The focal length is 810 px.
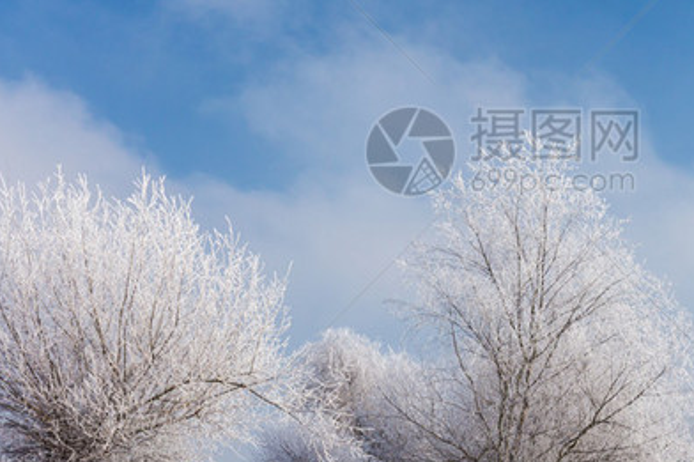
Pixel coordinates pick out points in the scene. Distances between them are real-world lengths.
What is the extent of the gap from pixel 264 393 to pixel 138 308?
3.36 m

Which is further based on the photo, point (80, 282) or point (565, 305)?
point (565, 305)

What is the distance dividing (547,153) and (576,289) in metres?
3.97

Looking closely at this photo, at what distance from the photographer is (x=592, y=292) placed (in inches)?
862

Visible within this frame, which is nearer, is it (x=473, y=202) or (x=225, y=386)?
(x=225, y=386)

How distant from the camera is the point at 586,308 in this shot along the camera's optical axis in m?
21.9

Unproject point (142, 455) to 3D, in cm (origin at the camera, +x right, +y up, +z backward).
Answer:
(-364, -414, -1664)

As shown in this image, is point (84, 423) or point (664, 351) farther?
point (664, 351)

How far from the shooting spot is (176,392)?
1674cm

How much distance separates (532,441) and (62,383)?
11893mm

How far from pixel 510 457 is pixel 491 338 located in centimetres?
312

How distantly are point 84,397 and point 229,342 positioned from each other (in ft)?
9.18

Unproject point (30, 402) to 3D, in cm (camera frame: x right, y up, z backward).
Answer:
(-545, -301, -1623)

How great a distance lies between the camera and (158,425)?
652 inches

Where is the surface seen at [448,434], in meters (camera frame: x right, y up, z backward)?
(2.95, -5.70, -23.24)

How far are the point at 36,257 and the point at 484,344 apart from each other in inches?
453

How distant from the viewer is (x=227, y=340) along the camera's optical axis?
17.3 m

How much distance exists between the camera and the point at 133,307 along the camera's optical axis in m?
16.4

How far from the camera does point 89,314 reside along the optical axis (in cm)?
1627

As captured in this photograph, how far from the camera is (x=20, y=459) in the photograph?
17.2 meters

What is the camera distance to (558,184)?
22.2 meters
